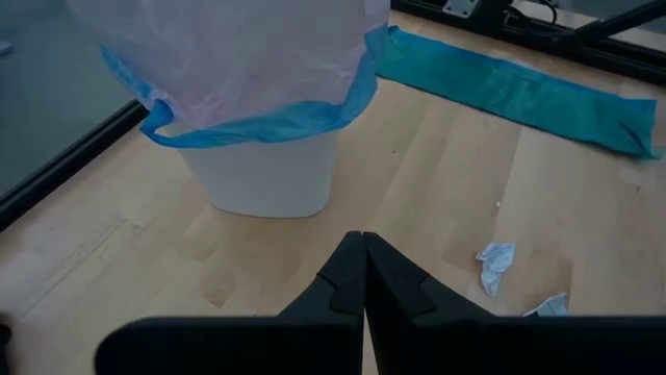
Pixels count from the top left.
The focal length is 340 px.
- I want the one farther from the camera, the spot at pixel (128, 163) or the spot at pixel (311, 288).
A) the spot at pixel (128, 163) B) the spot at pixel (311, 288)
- A) the spot at pixel (128, 163)
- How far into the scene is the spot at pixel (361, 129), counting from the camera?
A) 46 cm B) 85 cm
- A) 46 cm
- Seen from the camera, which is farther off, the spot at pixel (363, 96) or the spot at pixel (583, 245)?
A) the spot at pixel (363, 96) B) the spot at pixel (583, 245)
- B) the spot at pixel (583, 245)
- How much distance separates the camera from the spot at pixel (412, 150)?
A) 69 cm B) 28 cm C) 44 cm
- C) 44 cm
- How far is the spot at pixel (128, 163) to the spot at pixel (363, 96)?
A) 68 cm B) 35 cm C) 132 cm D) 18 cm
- B) 35 cm
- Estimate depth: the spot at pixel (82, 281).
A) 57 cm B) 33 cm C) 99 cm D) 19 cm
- B) 33 cm
